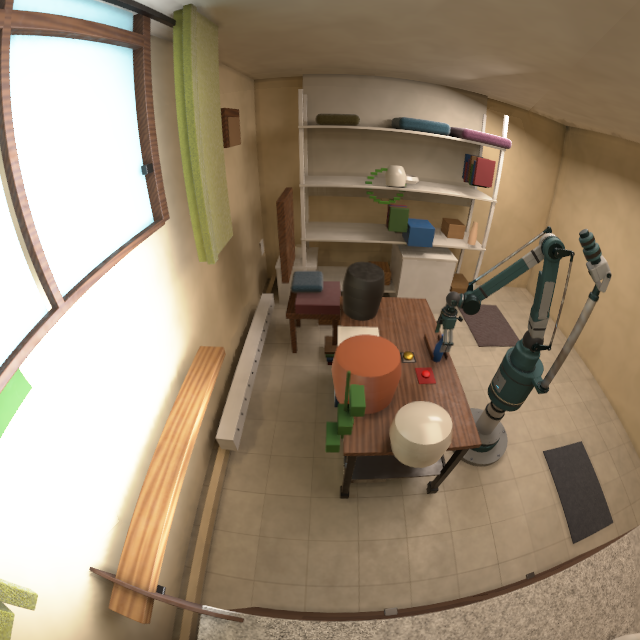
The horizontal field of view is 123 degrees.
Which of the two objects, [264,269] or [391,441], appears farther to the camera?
[264,269]

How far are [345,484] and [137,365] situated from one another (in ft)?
4.416

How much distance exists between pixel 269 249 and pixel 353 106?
2149 mm

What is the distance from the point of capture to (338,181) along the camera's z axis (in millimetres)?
2873

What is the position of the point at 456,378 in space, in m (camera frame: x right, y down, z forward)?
(0.826, 0.354, 1.649)

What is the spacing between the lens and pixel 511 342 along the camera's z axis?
9.895 feet

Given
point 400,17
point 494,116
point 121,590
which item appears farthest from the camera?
point 494,116

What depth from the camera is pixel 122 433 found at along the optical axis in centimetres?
103.8

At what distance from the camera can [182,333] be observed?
1.682m

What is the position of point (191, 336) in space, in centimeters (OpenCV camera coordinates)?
(-83.5, 10.7, 181.0)

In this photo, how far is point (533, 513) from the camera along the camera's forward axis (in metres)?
1.488

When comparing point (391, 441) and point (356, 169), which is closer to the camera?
point (391, 441)

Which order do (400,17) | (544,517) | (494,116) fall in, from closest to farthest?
(400,17), (544,517), (494,116)

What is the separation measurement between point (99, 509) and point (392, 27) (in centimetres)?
265.5

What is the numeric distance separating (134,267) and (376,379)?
122.3cm

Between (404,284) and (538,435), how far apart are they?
2.155 meters

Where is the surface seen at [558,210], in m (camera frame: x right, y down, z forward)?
(3.385, -1.554, 3.067)

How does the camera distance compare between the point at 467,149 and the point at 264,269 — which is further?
the point at 264,269

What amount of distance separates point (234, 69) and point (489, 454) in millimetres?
3965

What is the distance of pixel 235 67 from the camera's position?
188.8 cm

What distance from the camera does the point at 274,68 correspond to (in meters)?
2.098

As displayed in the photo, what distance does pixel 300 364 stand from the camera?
112.00 inches

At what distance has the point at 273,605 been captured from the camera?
1.174 metres
